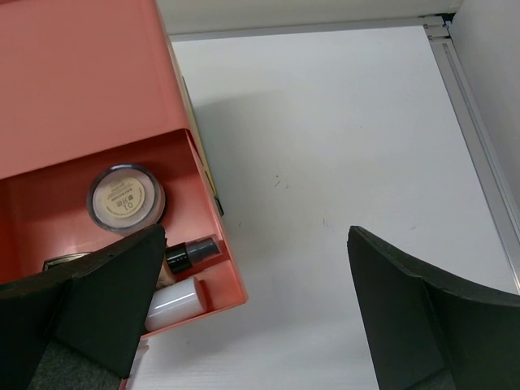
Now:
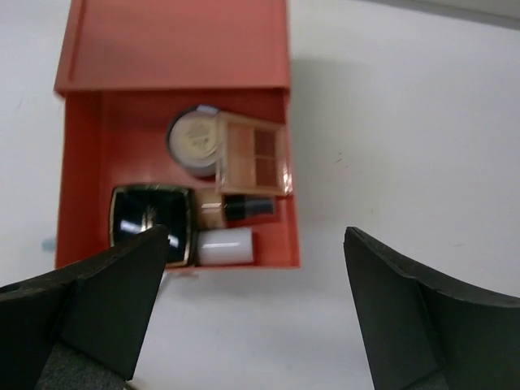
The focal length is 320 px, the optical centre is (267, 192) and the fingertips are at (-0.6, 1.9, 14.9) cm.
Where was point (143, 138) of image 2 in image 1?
[64, 214]
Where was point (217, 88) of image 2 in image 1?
[122, 142]
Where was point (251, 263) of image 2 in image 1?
[203, 312]
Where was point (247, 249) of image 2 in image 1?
[196, 299]
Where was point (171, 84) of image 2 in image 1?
[73, 151]
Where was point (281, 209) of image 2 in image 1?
[224, 245]
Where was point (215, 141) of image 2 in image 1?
[140, 195]
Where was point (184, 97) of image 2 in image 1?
[99, 161]
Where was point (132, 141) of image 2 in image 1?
[51, 222]
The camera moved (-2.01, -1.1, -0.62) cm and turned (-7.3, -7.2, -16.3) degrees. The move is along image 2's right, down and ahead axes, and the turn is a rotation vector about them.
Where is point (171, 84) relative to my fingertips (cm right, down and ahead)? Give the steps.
Match in image 1: (73, 151)
Lens distortion: small
With the camera's turn undone = (73, 151) rotated by (7.3, 7.2, 16.3) degrees = (142, 67)
Shift in x = 142 - 171 = -29 px
Pixels from centre = 142 - 267 = -125 px
Depth = (focal length * move right - pixels from centre * move ahead) / shift = (320 * (-2.01) - (-125) * (-0.62)) / (-29) = (-643.2 - 77.5) / (-29) = -720.7 / (-29) = 24.9 cm
Right of the camera = (x - centre x) * depth / focal length = (171 - 267) * 24.9 / 320 = -7.5 cm
Down from the camera = (y - centre y) * depth / focal length = (84 - 192) * 24.9 / 320 = -8.4 cm
Offset = (right, down, depth) - fingertips = (-7.5, -8.4, 24.9) - (-0.6, 1.9, 14.9) = (-6.9, -10.3, 10.0) cm
Between the fingers? no
